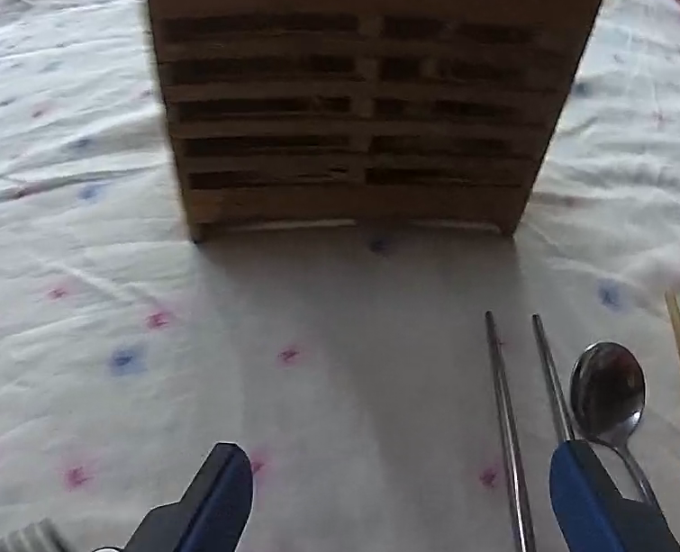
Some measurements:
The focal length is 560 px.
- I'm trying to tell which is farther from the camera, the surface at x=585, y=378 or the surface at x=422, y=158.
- the surface at x=422, y=158
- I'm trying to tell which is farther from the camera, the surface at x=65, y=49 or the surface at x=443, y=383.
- the surface at x=65, y=49
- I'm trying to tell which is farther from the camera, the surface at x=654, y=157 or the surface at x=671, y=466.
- the surface at x=654, y=157
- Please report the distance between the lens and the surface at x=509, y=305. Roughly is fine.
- 21 cm
